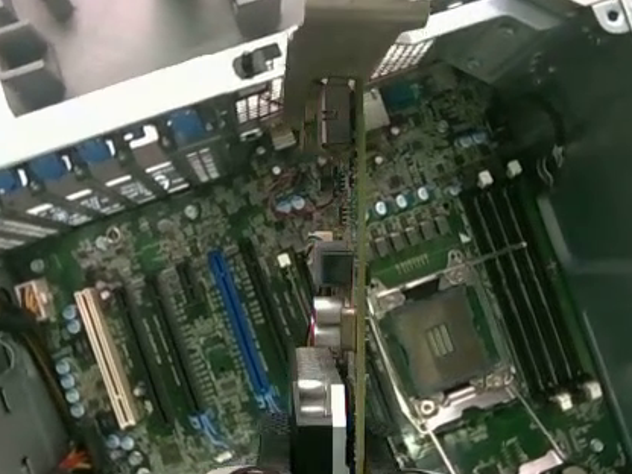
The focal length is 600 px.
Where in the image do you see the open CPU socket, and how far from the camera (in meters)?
(441, 347), 0.380 meters

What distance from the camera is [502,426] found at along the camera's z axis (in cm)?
38.1

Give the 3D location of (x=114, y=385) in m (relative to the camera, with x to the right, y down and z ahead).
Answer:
(-0.120, 0.088, 0.350)

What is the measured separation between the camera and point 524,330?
0.386m

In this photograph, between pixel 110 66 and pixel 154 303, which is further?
pixel 110 66

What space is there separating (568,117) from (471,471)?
0.222 metres

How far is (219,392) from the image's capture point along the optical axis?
36.7 cm

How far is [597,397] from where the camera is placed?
0.389 m

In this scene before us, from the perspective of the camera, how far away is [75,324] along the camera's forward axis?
1.168 feet

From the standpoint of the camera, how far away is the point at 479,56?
316mm

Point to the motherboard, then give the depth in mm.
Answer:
(205, 316), 369 mm

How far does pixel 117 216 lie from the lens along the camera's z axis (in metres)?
0.370

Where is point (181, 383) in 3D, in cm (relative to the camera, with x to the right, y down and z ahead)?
(-8.1, 8.9, 35.7)

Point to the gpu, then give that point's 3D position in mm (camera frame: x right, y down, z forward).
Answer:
(319, 407), at (1, 37, 128)

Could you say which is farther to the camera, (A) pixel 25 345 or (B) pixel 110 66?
(B) pixel 110 66

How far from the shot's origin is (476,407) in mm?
370

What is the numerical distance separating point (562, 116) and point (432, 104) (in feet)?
0.285

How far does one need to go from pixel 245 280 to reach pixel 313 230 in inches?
2.09

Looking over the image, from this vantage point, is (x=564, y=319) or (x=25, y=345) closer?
(x=25, y=345)

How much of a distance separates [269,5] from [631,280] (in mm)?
266
